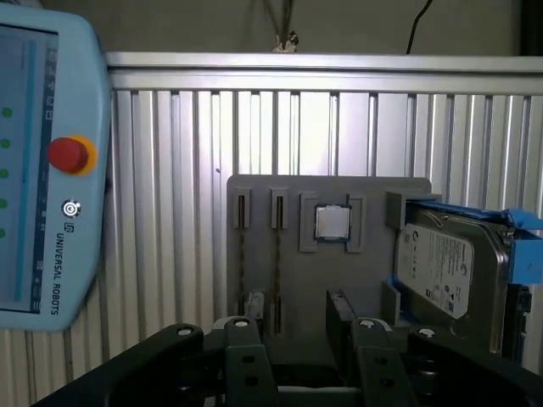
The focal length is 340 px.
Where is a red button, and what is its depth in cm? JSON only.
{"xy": [66, 154], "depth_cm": 28.2}
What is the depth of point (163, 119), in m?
0.331
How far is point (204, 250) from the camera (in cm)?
34.4
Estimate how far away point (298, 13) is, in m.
1.083
